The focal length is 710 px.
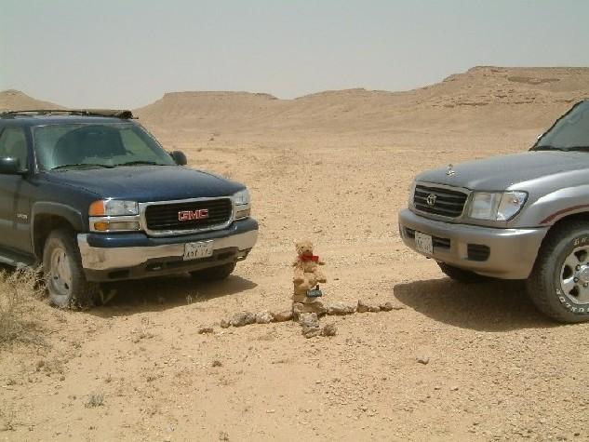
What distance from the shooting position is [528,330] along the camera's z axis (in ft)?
17.7

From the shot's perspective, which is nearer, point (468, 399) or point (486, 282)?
point (468, 399)

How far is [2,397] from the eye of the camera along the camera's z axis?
455 cm

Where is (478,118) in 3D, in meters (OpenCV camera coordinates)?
(14.11, -7.84, 54.54)

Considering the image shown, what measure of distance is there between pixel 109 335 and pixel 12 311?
2.55 ft

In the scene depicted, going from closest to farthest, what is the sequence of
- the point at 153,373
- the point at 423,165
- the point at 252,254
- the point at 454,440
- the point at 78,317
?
the point at 454,440, the point at 153,373, the point at 78,317, the point at 252,254, the point at 423,165

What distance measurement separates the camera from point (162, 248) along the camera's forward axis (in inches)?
243

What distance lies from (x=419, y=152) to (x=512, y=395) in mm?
22179

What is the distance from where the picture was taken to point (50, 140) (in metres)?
7.11

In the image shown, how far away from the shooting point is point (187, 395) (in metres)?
4.52

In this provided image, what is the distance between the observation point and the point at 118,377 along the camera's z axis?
191 inches

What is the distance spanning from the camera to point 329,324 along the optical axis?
5426 mm

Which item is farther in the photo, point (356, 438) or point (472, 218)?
point (472, 218)

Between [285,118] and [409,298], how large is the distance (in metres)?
66.0

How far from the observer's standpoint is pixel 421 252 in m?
6.08

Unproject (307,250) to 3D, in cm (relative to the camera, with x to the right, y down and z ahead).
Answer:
(10, 23, 548)

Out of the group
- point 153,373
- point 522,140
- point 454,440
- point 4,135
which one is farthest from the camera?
point 522,140

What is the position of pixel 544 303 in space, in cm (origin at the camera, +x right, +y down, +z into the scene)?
(190, 63, 539)

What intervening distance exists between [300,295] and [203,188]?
5.32 feet

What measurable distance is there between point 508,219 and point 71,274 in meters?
3.73

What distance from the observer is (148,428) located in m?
4.12

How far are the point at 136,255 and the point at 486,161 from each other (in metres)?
3.17
